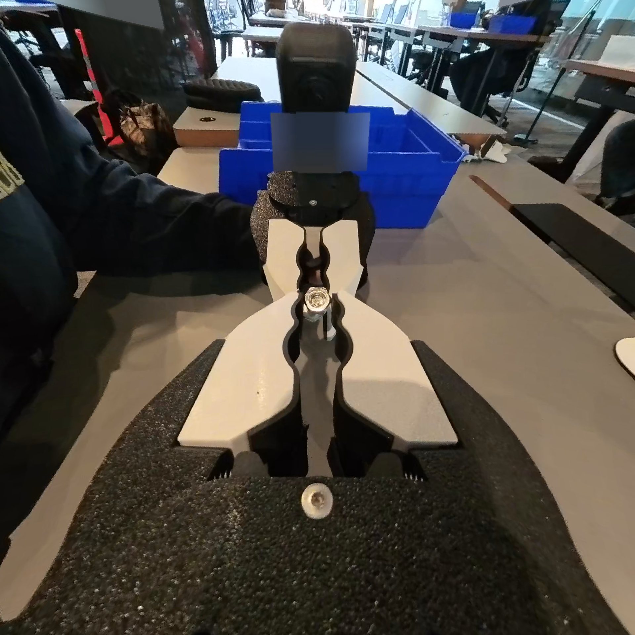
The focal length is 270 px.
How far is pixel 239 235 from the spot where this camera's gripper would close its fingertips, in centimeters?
18.5

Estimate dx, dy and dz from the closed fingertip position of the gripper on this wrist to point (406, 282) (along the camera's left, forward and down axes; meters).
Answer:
(-0.104, 0.169, -0.031)

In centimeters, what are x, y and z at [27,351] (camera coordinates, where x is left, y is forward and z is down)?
(22.9, 21.1, 2.7)

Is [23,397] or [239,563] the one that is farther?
[23,397]

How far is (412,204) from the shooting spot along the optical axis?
35.4 cm

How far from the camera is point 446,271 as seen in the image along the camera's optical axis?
327 millimetres

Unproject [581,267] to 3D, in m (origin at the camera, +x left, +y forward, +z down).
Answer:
(-0.357, 0.360, -0.068)

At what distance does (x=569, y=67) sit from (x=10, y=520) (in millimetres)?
2553

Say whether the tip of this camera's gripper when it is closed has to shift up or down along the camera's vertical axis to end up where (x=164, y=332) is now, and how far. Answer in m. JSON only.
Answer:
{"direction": "down", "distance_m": 0.024}

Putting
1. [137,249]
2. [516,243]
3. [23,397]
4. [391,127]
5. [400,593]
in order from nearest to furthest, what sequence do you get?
[400,593] < [23,397] < [137,249] < [516,243] < [391,127]

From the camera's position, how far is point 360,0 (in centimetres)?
443.8

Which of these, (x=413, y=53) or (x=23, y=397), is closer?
(x=23, y=397)

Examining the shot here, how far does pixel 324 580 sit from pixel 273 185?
22.4cm

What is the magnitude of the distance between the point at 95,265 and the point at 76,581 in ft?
1.133

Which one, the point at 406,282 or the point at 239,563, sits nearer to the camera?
the point at 239,563

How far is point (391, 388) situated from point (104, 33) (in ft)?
5.319

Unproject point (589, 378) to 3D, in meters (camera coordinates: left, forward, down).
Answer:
(-0.241, 0.236, 0.054)

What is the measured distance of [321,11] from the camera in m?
4.204

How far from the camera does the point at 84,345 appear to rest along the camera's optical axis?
0.237m

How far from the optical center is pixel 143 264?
295 millimetres

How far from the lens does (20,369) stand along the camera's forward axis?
20.5 centimetres

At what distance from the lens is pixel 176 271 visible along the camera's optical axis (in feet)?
1.015

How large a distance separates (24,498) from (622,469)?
1.303ft

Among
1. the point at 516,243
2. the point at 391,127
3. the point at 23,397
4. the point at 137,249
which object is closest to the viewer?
the point at 23,397

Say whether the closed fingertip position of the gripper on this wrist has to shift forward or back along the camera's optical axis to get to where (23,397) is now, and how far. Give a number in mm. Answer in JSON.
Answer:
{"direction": "forward", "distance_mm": 62}

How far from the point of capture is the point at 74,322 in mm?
253

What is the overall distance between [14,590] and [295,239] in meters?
0.249
